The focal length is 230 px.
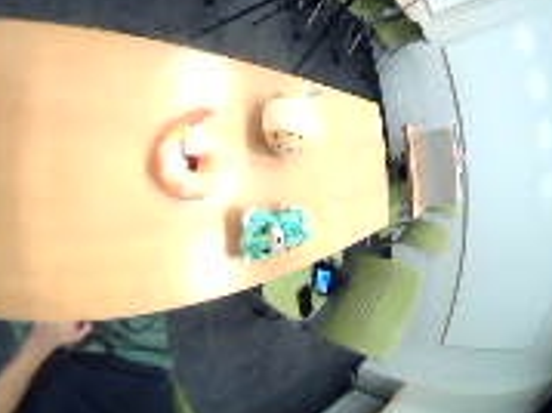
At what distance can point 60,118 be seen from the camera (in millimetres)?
199

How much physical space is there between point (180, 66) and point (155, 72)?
4.6 cm

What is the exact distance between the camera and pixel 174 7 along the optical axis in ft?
2.839

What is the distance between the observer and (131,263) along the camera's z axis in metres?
0.292

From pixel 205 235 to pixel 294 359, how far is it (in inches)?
74.37

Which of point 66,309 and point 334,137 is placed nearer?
point 66,309

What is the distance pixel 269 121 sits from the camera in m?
0.388

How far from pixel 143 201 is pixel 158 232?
0.173ft

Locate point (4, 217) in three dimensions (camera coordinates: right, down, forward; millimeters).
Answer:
(-323, 36, 161)

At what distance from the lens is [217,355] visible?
1.336 m

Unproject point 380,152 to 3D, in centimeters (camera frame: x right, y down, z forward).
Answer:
(39.3, -18.2, 83.6)

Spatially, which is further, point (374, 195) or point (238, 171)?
point (374, 195)

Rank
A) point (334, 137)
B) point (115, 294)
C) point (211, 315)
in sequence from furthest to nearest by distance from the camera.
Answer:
point (211, 315), point (334, 137), point (115, 294)

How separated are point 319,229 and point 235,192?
0.861 ft

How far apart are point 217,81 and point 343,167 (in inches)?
16.84

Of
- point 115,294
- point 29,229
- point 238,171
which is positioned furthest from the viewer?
point 238,171

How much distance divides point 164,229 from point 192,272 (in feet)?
0.295

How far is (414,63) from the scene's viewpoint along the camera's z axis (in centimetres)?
192.6

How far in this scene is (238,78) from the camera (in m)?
0.394

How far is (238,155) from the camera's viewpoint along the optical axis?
16.04 inches

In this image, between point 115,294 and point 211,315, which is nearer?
point 115,294

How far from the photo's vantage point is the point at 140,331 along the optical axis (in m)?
0.478

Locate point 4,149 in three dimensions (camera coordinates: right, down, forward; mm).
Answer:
(-323, -52, 150)
